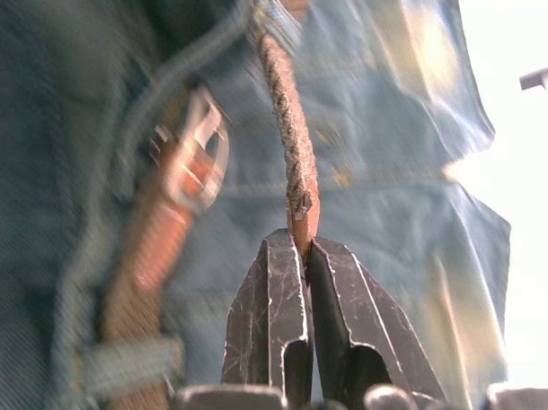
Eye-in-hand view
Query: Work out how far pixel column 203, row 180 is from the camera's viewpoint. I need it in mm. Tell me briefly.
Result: Roughly 151 mm.
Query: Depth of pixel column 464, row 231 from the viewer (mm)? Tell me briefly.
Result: Roughly 311 mm from the viewpoint.
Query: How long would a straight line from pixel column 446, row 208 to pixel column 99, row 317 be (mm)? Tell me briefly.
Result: They're about 275 mm apart.
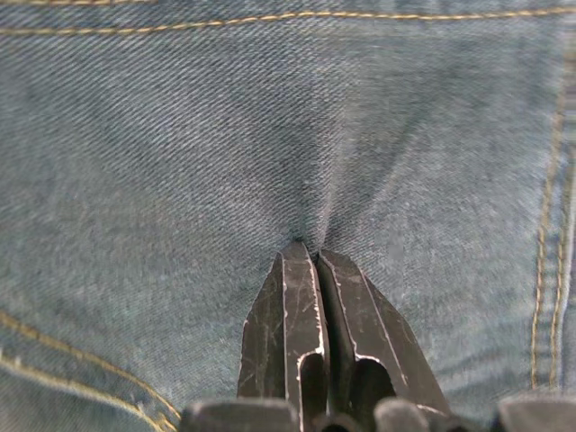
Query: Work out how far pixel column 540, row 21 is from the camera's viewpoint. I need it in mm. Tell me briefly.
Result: Roughly 87 mm.
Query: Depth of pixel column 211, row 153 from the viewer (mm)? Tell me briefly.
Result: Roughly 87 mm from the viewpoint.
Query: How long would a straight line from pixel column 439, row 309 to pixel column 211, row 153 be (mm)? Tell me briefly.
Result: They're about 88 mm apart.
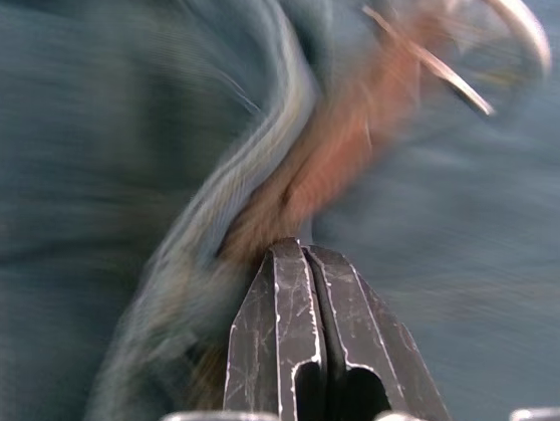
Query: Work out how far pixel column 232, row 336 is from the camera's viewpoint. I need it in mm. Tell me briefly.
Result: Roughly 64 mm.
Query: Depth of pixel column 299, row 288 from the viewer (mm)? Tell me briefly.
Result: Roughly 71 mm from the viewpoint.
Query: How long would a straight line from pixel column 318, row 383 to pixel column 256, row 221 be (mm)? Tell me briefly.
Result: They're about 41 mm apart.
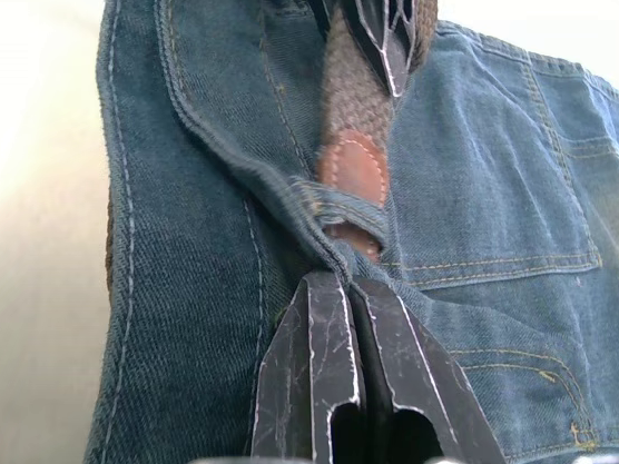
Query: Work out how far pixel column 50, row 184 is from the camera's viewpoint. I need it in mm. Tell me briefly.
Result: Roughly 120 mm.
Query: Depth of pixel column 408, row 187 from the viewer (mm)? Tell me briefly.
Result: Roughly 162 mm from the viewpoint.
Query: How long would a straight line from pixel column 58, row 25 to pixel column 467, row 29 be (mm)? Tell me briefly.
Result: They're about 207 mm apart.
